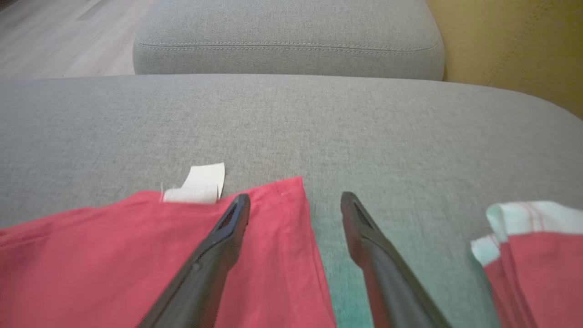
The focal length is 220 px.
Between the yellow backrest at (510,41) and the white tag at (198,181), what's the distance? 42.6 cm.
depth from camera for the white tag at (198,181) 15.4 cm.
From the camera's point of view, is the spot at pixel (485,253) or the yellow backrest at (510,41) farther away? The yellow backrest at (510,41).
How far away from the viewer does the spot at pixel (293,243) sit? 12.2 cm.
